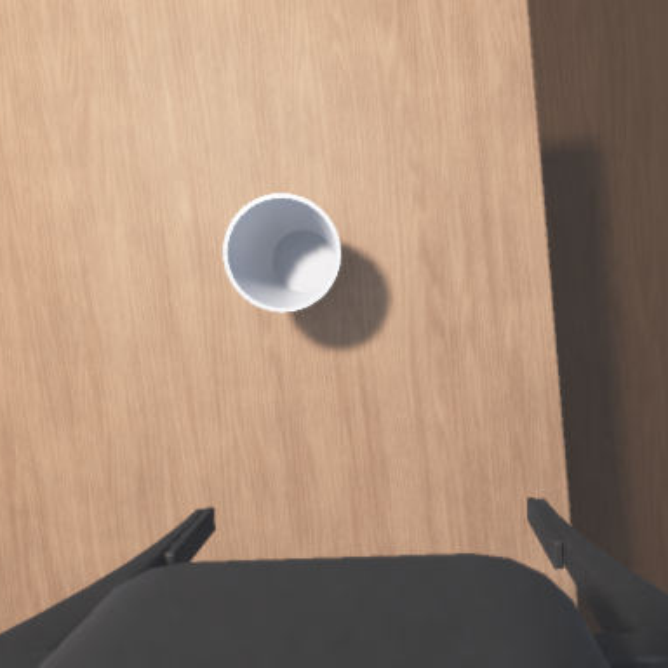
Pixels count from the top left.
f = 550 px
hand lateral shift for the cup - Left by 10.3 cm.
forward reach from the jaw tips to the cup - 37.3 cm.
lateral correction for the spot at pixel (294,348) - Left by 9.3 cm.
the spot at pixel (352,94) left-right offset relative to the gripper - Left by 3.8 cm.
hand-frame displacement to the spot at pixel (197,261) - Left by 18.3 cm, up by 8.8 cm, forward by 37.7 cm.
in-hand camera vertical offset from the gripper's centerline to the cup - Up by 9.6 cm.
